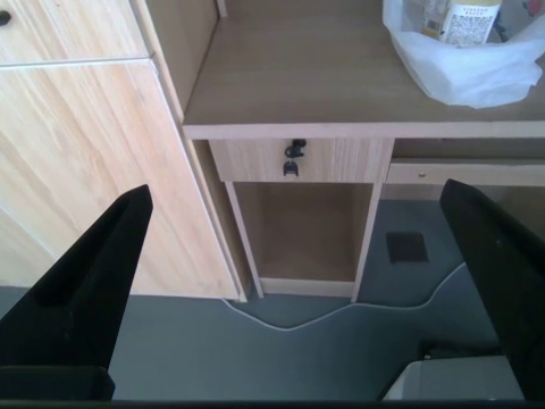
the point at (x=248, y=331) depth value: 99.8 cm
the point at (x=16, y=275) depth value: 97.2 cm
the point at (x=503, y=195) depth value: 113.5 cm
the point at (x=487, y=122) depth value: 48.7 cm
